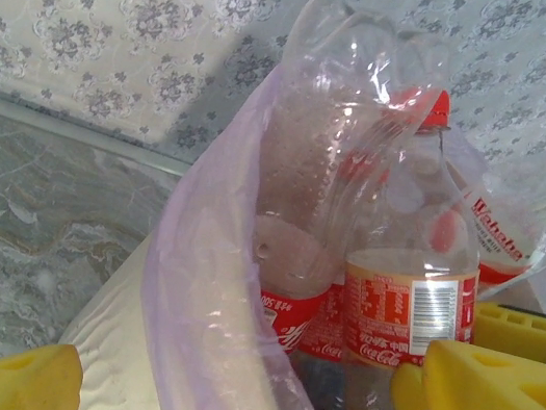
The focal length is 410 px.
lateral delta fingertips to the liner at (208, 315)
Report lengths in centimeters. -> 1.1 left
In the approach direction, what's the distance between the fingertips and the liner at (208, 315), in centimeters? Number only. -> 2.0
